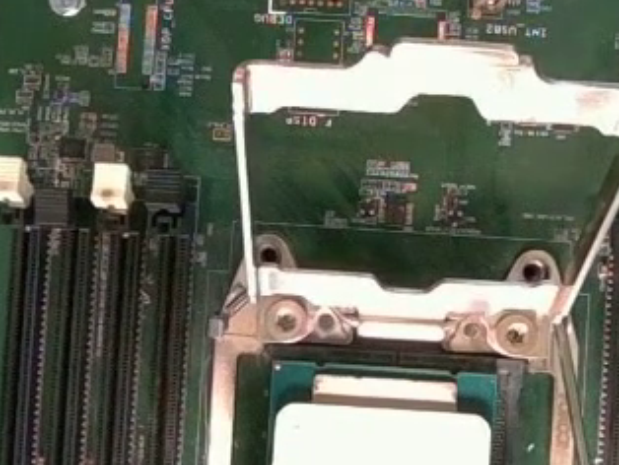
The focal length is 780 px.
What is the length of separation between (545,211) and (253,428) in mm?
76

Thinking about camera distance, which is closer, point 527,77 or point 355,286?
point 527,77

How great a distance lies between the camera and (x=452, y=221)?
0.535 feet

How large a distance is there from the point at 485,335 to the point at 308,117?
0.190ft

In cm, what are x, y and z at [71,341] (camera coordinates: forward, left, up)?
(16.4, 4.9, -2.2)

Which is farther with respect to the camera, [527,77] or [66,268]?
[66,268]

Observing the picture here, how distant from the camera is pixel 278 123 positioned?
16.4cm

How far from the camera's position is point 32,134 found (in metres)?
0.17

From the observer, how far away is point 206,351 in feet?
0.54

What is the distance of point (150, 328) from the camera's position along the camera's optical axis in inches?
6.43

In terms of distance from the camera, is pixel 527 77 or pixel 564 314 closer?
pixel 527 77

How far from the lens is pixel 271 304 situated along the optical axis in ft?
0.52

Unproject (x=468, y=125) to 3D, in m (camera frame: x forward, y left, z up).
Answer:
(0.163, -0.033, 0.023)

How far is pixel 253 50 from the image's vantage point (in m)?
0.16

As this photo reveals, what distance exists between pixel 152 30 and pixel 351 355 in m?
0.08

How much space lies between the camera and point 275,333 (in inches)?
6.25

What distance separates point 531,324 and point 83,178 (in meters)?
0.10

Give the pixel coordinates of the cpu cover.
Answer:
(434, 97)
